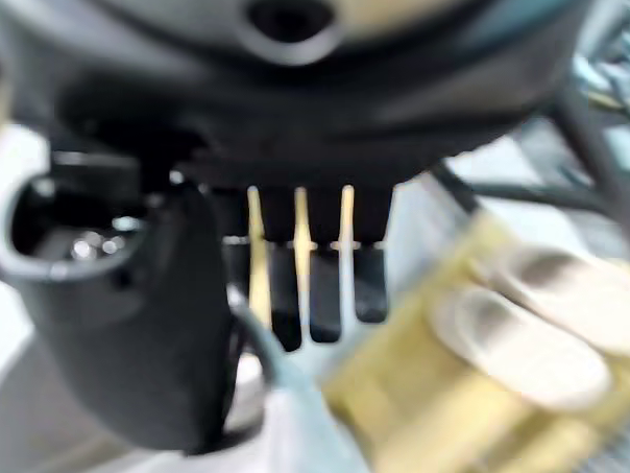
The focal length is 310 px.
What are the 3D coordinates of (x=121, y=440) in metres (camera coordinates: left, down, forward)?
(0.043, 0.045, 0.068)

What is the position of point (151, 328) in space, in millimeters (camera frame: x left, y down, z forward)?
(28, 16, 53)

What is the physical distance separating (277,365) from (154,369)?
33mm

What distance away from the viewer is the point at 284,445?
2.54 inches

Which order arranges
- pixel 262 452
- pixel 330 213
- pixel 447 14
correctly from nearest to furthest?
pixel 447 14 → pixel 262 452 → pixel 330 213

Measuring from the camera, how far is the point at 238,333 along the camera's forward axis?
0.077 metres

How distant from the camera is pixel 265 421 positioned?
2.91 inches

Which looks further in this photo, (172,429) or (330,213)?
(330,213)

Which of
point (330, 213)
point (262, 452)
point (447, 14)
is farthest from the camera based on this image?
point (330, 213)

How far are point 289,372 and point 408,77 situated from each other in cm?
7.2

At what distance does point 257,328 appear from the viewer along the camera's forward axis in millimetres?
84

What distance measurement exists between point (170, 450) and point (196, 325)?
0.039m

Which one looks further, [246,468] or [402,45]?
[246,468]

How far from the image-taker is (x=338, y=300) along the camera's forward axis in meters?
0.132

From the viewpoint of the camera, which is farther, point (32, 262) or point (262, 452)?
point (262, 452)

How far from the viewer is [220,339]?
2.70 inches

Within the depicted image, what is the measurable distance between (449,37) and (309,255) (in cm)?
9.5

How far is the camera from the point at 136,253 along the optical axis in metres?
0.048

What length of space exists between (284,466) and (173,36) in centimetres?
7.6

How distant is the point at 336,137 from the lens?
0.186 ft

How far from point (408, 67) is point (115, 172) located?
1.88 inches

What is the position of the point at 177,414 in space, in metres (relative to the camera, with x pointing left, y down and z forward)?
(0.030, 0.038, 0.066)

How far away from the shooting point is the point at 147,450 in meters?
0.072
